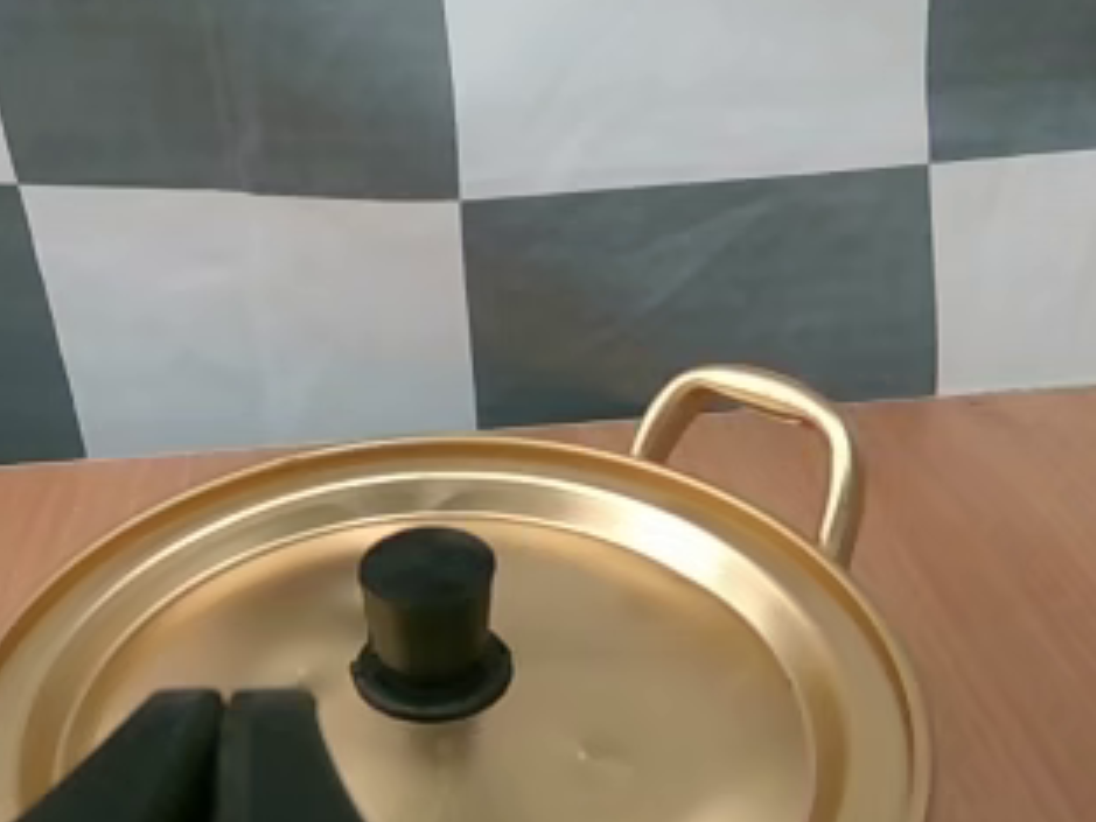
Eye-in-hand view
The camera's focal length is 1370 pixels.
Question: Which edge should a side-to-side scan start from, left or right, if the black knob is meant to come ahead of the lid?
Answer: left

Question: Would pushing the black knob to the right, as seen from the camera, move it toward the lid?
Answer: yes

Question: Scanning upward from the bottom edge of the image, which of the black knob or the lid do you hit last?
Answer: the black knob

